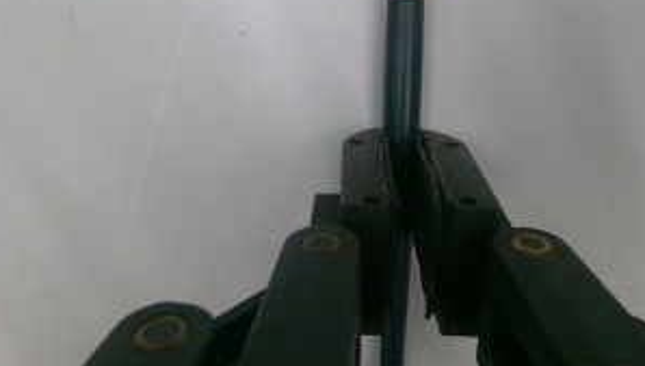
Tell me the distance from the viewpoint to the dark handle seen at (403, 63). A rough figure will do.
=> 10 cm
what depth is the spot at (135, 258) at
A rough figure will do.
=> 12 cm
Please compare the spot at (630, 11) and the spot at (178, 237) and say which is nearer to the camera.
=> the spot at (630, 11)
What's the depth to the spot at (338, 148)? A rough figure will do.
=> 11 cm
